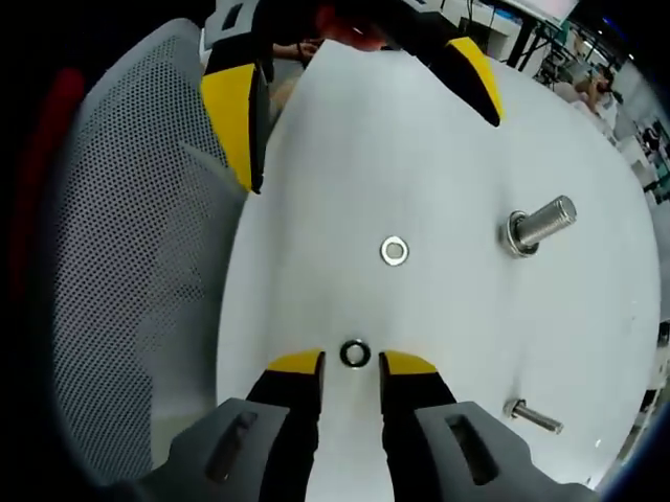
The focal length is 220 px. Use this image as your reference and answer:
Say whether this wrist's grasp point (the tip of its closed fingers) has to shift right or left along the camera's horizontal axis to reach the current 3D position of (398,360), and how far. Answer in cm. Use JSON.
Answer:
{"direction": "right", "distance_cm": 2.0}

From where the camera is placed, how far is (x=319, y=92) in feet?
0.623

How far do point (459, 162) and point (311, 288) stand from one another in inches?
6.19

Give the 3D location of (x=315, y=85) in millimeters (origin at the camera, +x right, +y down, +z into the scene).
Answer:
(-30, -192, 195)

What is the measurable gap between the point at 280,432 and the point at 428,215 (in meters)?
0.152

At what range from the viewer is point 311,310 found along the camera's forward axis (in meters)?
0.138

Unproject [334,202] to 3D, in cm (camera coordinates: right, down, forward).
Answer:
(-0.5, -3.8, 15.5)

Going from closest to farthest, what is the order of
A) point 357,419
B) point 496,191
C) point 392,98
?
point 357,419 < point 496,191 < point 392,98

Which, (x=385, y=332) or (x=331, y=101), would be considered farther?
(x=331, y=101)

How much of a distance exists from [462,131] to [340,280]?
183mm

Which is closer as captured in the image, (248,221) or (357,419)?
(357,419)

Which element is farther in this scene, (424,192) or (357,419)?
(424,192)

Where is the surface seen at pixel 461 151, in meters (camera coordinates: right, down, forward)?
(0.106, -0.094, 0.162)

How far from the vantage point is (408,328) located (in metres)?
0.132

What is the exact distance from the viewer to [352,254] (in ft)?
0.476

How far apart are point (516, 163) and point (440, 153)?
9.2 centimetres

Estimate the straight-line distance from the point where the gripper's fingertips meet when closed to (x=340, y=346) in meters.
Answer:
0.009

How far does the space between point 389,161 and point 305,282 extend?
0.369 feet

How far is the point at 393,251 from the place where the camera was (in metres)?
0.144

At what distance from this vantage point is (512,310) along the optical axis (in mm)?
128

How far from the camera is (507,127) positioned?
17.0cm

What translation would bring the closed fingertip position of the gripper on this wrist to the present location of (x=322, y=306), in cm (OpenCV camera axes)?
(-1.6, -2.9, 1.3)

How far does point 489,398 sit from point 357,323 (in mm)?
122

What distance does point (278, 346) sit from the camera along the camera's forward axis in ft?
0.438

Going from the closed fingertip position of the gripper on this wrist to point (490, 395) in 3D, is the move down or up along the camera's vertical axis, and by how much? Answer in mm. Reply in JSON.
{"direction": "down", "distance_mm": 43}

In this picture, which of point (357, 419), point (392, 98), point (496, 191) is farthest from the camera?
point (392, 98)

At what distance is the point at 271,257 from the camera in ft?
0.486
